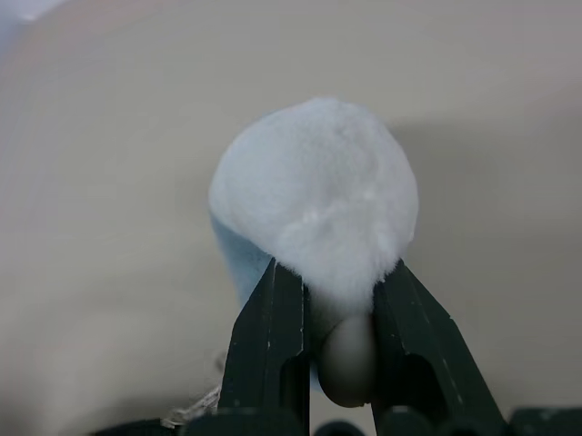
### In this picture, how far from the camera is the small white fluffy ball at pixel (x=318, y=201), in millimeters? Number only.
72

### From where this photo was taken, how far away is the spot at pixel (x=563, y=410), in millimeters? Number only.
51

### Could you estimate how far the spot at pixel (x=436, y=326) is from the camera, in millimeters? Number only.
64

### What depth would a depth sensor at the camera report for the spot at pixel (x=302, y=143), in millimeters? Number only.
76

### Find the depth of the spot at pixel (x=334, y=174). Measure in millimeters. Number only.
73

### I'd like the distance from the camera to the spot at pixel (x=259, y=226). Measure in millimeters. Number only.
77

